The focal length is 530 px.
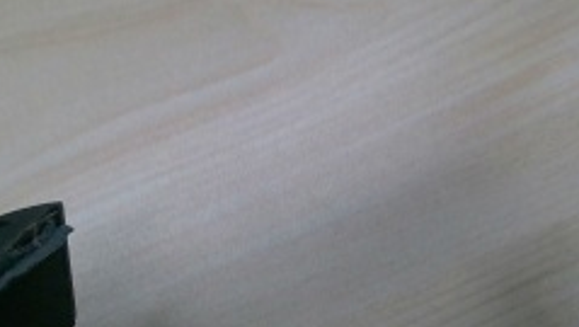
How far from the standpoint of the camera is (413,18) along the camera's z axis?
0.14 metres

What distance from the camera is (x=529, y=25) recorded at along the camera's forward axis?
0.450 ft

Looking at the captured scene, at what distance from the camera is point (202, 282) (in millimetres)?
107

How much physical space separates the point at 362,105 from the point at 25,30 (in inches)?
3.66

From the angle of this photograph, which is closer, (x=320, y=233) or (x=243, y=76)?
(x=320, y=233)

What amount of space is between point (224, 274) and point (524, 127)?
0.08 meters

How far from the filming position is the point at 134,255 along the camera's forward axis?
110 millimetres

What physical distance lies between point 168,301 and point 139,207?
23 millimetres

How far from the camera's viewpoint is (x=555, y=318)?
3.95 inches

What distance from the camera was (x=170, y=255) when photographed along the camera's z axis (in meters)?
0.11

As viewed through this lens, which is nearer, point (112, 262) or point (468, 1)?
point (112, 262)

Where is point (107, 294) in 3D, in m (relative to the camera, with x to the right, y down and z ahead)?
(-0.037, 0.027, 0.106)

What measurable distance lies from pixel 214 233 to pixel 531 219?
0.07 m

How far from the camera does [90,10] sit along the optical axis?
14.5 centimetres

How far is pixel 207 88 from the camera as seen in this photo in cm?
13.1

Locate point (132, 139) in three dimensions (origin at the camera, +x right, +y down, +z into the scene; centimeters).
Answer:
(-3.7, -0.6, 12.4)

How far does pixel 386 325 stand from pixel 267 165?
0.142 feet

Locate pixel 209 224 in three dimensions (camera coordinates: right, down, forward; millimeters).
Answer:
(-17, 13, 113)

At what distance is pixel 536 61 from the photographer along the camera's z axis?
0.13 meters

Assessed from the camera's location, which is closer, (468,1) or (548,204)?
(548,204)
